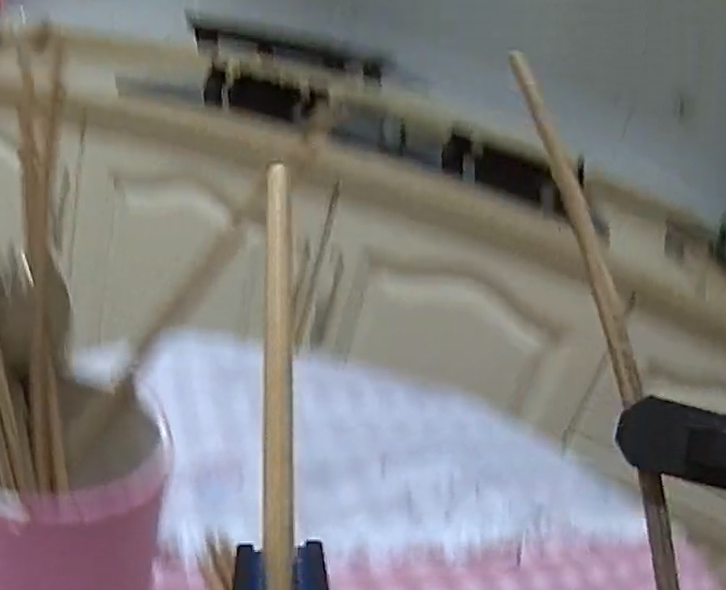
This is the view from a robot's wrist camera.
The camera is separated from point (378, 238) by 87 cm.
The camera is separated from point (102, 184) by 95 cm.
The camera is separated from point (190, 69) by 129 cm.
